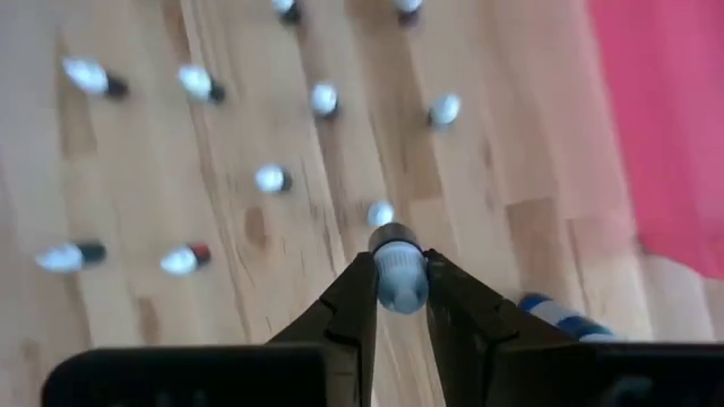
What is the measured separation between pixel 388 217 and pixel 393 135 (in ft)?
0.246

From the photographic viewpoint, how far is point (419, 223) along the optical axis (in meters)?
0.291

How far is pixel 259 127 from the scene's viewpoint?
29.7 cm

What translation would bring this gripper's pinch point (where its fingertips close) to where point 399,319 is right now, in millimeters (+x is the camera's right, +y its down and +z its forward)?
(15, 73, 181)

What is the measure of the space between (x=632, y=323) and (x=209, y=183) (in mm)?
353

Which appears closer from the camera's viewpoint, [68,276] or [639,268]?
[639,268]

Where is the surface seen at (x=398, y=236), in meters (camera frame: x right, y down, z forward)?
(0.010, 0.010, 0.118)

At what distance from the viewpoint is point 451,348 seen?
78mm

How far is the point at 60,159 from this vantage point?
0.304 metres

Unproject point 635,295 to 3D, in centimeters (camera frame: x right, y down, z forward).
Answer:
(20.8, 7.1, 28.2)

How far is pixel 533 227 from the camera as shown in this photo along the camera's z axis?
287 millimetres

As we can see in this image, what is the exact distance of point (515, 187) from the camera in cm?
28.8

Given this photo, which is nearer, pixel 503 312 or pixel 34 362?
pixel 503 312

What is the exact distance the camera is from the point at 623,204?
28.4 centimetres

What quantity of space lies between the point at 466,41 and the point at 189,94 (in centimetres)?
22.9

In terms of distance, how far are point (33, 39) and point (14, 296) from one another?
0.216 m

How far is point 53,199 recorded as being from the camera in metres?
0.304

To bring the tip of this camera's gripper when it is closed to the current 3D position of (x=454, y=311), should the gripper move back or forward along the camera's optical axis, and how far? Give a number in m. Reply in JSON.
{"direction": "back", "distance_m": 0.034}

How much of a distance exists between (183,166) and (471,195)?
0.769ft

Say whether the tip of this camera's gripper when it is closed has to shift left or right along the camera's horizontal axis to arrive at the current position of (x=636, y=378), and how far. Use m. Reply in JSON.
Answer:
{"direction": "right", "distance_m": 0.016}

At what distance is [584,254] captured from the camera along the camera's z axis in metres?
0.285

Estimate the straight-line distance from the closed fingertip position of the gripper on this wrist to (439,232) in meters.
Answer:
0.187

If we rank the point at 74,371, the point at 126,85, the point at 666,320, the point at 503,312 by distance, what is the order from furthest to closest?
1. the point at 126,85
2. the point at 666,320
3. the point at 503,312
4. the point at 74,371

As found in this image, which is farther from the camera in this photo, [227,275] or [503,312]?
[227,275]

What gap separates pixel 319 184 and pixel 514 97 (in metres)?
0.169

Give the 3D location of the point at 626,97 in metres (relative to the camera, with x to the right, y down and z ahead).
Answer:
(0.200, -0.083, 0.281)

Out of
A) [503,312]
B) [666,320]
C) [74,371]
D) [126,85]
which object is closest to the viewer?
[74,371]
